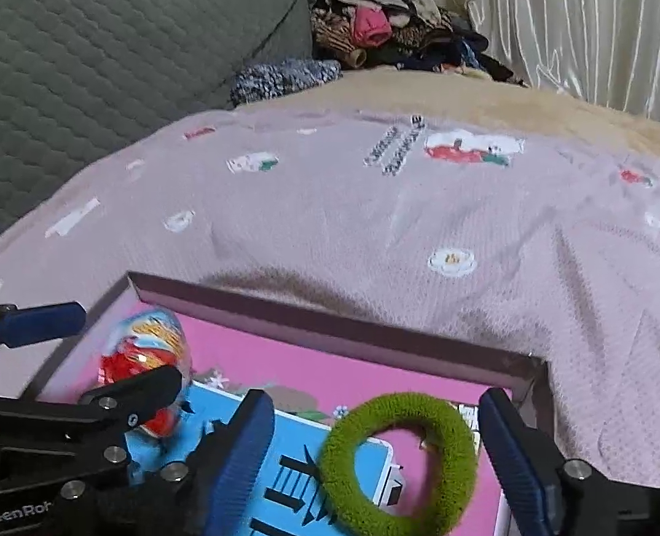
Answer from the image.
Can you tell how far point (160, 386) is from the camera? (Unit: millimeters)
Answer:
142 millimeters
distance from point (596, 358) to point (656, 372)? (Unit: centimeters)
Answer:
5.0 centimeters
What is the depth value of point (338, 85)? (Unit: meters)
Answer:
1.067 meters
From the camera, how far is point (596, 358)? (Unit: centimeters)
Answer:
19.0 centimeters
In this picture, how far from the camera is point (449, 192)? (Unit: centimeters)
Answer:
37.5 centimeters
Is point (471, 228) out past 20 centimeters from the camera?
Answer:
Yes
